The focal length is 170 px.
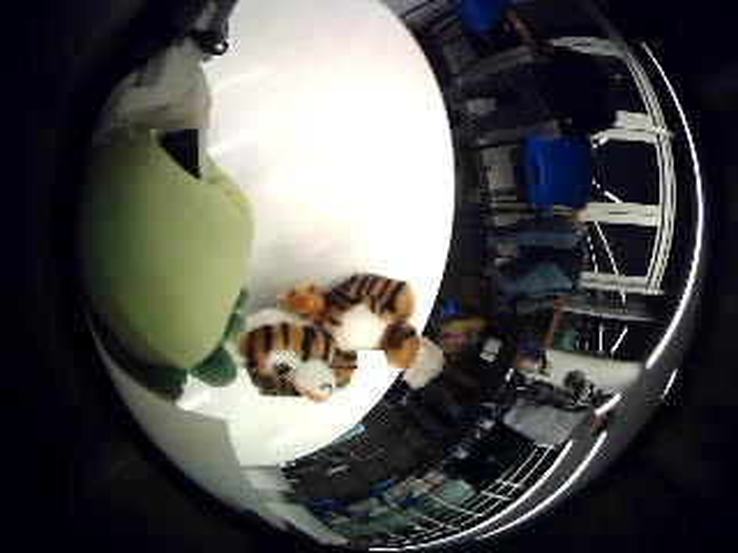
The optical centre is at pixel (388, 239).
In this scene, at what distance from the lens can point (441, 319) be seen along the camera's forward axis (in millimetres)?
1034

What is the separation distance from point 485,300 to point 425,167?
228.3 centimetres

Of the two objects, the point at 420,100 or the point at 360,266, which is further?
the point at 420,100

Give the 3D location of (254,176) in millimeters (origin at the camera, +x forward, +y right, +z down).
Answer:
(123, -124, -51)

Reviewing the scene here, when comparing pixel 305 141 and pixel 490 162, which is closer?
pixel 305 141

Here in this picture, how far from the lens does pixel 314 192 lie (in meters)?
0.159

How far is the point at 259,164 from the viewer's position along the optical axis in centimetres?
12.4

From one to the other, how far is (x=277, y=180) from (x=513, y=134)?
2.504m

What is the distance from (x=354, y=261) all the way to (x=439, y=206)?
6.54 inches

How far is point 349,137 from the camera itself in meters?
0.176

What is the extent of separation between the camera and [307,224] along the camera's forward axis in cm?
15.7

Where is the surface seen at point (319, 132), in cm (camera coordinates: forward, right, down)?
(15.5, -7.6, -10.6)

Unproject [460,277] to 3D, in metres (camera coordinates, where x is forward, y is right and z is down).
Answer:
(1.713, 0.721, 0.472)

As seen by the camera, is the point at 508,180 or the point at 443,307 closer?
the point at 443,307

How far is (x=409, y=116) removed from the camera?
227 millimetres

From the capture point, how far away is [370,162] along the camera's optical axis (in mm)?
194

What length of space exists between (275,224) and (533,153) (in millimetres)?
1278

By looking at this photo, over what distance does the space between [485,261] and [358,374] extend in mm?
2240

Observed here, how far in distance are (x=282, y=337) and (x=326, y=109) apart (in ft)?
0.725

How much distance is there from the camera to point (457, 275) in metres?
1.688

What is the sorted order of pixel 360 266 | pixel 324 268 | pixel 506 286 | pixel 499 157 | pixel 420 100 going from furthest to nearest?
1. pixel 499 157
2. pixel 506 286
3. pixel 420 100
4. pixel 360 266
5. pixel 324 268

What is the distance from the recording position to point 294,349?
3.89 inches

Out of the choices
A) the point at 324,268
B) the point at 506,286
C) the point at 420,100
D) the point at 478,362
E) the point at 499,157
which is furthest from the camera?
the point at 499,157
